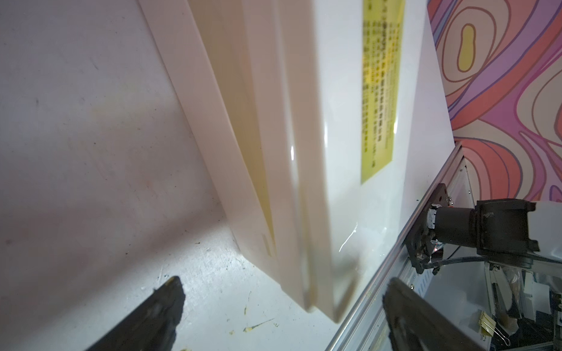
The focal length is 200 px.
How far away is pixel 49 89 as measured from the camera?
4.28 inches

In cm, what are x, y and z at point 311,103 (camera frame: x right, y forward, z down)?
(1.0, 6.3, -2.1)

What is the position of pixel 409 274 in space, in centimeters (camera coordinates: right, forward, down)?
(21.3, 33.8, 15.4)

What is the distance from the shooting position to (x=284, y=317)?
7.51 inches

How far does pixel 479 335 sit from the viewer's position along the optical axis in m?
0.538

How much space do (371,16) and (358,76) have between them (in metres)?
0.019

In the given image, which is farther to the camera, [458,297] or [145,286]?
[458,297]

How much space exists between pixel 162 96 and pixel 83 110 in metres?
0.043

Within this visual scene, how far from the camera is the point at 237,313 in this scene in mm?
165

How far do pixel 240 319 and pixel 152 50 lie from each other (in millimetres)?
200

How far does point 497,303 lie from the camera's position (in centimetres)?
62.3

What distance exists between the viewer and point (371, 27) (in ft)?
0.229

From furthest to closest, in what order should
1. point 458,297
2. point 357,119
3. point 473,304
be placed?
point 473,304, point 458,297, point 357,119

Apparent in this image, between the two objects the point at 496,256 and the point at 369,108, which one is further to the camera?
the point at 496,256

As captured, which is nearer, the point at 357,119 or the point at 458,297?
the point at 357,119

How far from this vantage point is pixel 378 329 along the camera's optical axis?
0.277 meters

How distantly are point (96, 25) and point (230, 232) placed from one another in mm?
152

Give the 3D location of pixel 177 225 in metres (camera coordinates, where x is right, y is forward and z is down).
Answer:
(-0.072, 0.142, 0.033)

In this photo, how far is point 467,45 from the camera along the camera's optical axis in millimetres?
472

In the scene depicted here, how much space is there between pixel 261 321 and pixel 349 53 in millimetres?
196

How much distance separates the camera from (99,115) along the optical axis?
12.0cm

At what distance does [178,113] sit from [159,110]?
1.2 centimetres

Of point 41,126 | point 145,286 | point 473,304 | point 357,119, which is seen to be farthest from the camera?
point 473,304
